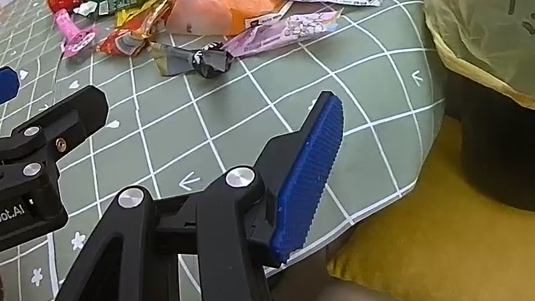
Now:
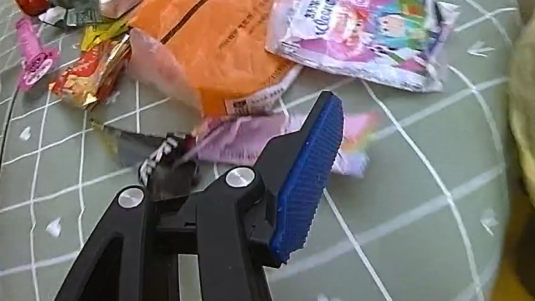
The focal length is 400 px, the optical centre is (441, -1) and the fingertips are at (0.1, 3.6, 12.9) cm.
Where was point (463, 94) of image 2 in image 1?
[394, 6]
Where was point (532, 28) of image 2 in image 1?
out of view
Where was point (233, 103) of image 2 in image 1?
[250, 21]
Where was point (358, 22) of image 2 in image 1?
out of view
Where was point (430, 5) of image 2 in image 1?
out of view
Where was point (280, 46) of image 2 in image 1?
out of view
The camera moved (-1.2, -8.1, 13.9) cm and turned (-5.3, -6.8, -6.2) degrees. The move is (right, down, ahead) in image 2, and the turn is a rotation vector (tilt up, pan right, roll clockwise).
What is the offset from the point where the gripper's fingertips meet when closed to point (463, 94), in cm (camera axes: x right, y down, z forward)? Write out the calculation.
Same point in image 1: (394, 6)
Lens distortion: small
Corrected for the turn = (394, 6) rotated by (5.3, 6.8, 6.2) degrees = (443, -33)
Parallax in y = -33 - 94 = -127 px
Pixels from centre = -33 - (-1) = -32 px
Depth = (focal length * move down - pixels from centre * move ahead) / parallax = (400 * (-8.1) - (-32) * 13.9) / (-127) = (-3240 - (-444.8)) / (-127) = -2795.2 / (-127) = 22.0 cm
Right of the camera = (x - centre x) * depth / focal length = (463 - 441) * 22.0 / 400 = 1.2 cm
Down from the camera = (y - centre y) * depth / focal length = (94 - (-1)) * 22.0 / 400 = 5.2 cm
From the fingertips = (right, down, depth) - fingertips = (1.2, 5.2, 22.0) - (0.1, 3.6, 12.9) = (1.1, 1.6, 9.1) cm
Would closing now pinch that exact spot? no
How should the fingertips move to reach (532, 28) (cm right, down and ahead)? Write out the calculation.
Same point in image 1: out of view, so can't triangulate
Depth: about 24.5 cm
Right of the camera = (x - centre x) * depth / focal length = (532 - 441) * 24.5 / 400 = 5.6 cm
Down from the camera = (y - centre y) * depth / focal length = (28 - (-1)) * 24.5 / 400 = 1.8 cm
From the fingertips = (right, down, depth) - fingertips = (5.6, 1.8, 24.5) - (0.1, 3.6, 12.9) = (5.5, -1.8, 11.6) cm
Would closing now pinch that exact spot? no
